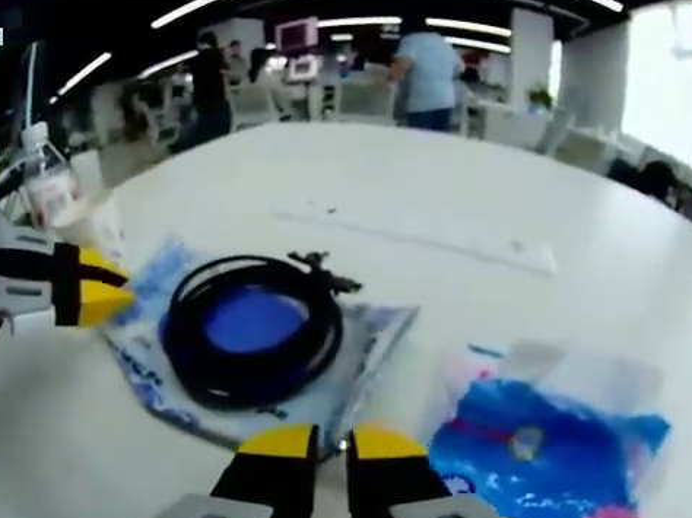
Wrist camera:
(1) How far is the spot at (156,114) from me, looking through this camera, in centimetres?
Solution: 316.9 cm
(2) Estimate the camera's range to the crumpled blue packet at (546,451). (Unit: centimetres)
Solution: 10.1 cm
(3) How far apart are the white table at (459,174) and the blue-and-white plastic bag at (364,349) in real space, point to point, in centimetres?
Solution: 38.4 cm
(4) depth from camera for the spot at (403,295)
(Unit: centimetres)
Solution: 21.9 cm
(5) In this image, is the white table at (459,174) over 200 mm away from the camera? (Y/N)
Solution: Y
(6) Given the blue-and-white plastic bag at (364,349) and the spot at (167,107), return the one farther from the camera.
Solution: the spot at (167,107)
